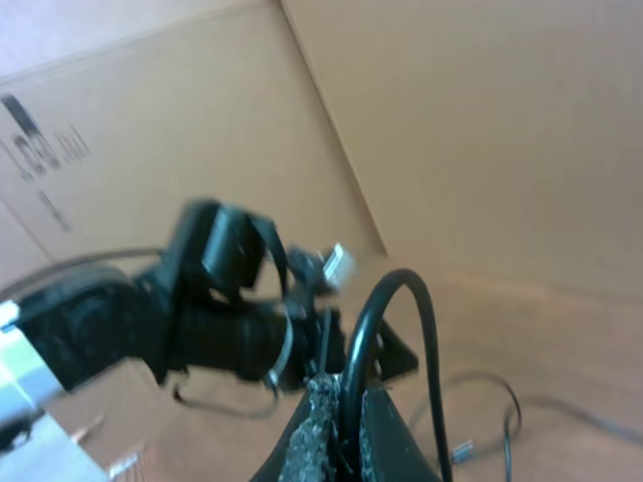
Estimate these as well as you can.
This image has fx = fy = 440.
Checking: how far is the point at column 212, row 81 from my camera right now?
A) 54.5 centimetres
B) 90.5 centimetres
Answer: B
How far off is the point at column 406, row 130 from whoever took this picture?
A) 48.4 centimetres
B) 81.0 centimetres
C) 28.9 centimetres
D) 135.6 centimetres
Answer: B
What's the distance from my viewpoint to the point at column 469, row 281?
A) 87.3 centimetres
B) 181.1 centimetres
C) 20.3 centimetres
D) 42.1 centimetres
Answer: A
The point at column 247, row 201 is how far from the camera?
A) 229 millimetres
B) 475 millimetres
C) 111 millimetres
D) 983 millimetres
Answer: D
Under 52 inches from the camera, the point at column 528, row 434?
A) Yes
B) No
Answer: A
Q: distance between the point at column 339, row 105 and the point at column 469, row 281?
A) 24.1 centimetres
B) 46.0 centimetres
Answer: B
